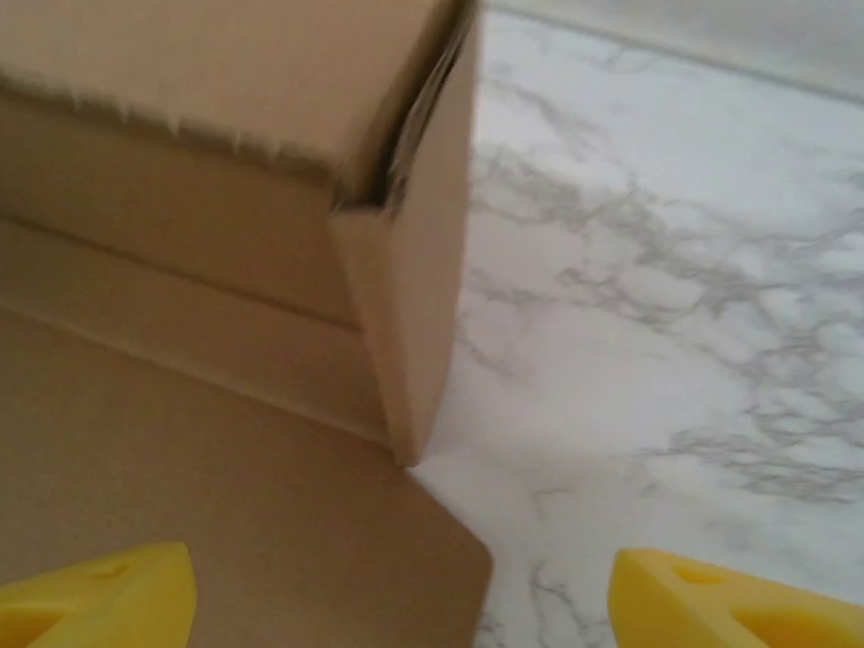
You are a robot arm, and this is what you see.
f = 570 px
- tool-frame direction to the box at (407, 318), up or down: up
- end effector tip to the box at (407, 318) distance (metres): 0.05
